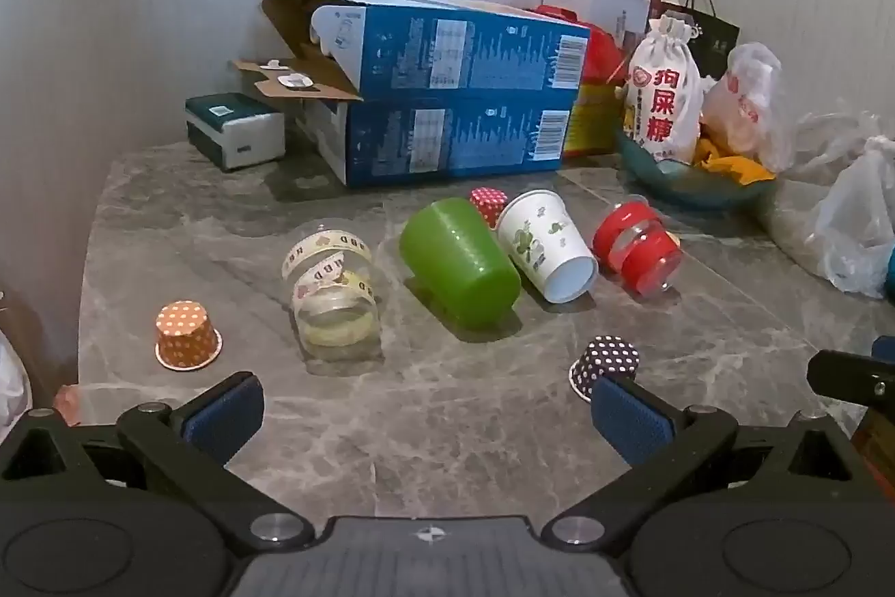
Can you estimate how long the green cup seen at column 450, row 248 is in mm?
99 millimeters
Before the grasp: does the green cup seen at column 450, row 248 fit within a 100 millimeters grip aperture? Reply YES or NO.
YES
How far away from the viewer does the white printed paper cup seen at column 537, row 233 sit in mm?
397 millimeters
